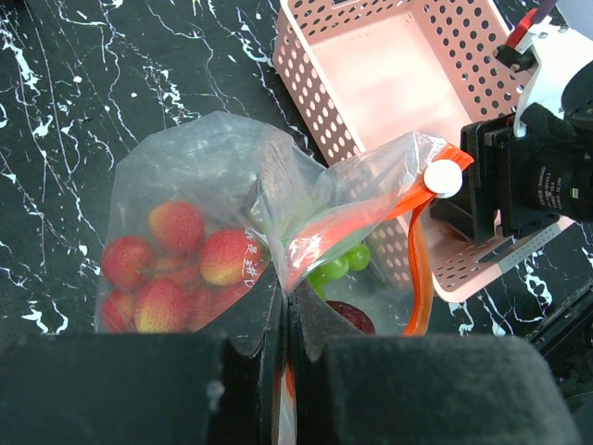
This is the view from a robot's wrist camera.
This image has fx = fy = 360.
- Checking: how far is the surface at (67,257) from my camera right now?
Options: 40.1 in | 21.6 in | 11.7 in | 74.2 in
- 11.7 in
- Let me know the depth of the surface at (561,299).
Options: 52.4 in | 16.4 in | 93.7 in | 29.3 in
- 16.4 in
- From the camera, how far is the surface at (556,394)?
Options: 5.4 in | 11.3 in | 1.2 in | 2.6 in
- 1.2 in
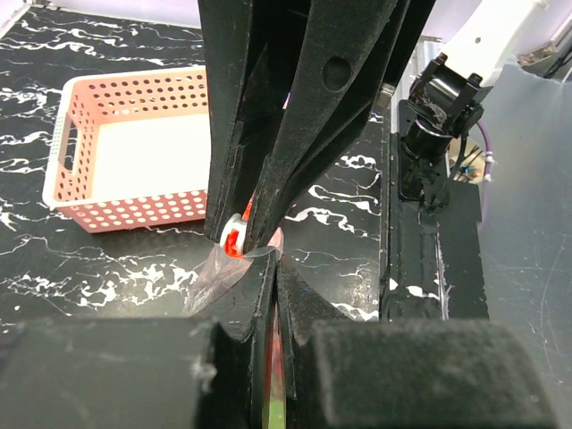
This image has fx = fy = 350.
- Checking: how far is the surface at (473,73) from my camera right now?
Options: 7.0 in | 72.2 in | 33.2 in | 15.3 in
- 15.3 in
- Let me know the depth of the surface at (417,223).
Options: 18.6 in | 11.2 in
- 18.6 in
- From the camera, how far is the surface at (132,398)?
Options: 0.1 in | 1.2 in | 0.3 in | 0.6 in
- 1.2 in
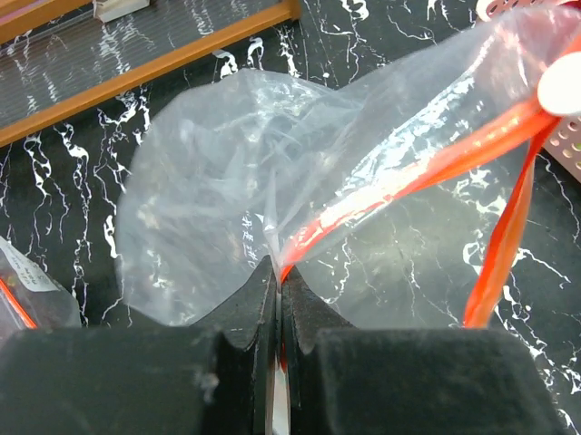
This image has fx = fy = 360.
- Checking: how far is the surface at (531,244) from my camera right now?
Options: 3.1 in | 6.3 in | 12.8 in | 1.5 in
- 12.8 in
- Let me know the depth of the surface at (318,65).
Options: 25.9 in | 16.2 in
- 16.2 in
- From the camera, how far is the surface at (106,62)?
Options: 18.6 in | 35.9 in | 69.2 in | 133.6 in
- 18.6 in
